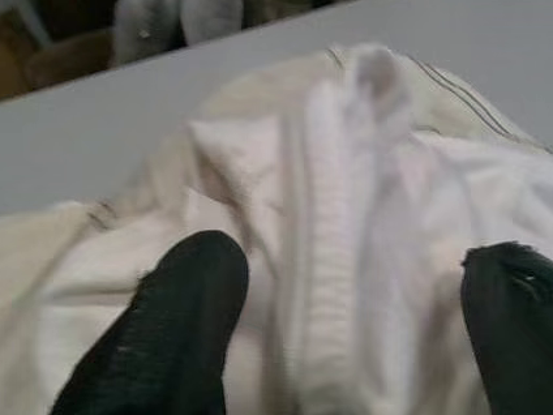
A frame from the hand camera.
distance camera the spot at column 326, row 256
Measure in centimetres. Leave out the unit.
10.1
distance camera the spot at column 453, row 88
Measure in centimetres. Leave out the unit.
26.0
What is the direct line distance between the spot at column 328, row 367 and the spot at column 270, row 329? Measure in centimetres. Leave out the unit.
1.5
Range to the spot at column 208, row 259? Measure in centimetres. Leave out the unit.
8.6
How far from the spot at column 354, row 392 is the spot at column 326, row 256? Measure in centimetres. Leave out the unit.
2.6
what depth is the spot at column 381, row 56 at
Measure in centimetres. Leave out the unit.
16.4
Straight-line distance, the spot at column 381, row 56 to the spot at column 453, row 88? Measure in centimetres. Leave out the unit.
11.1
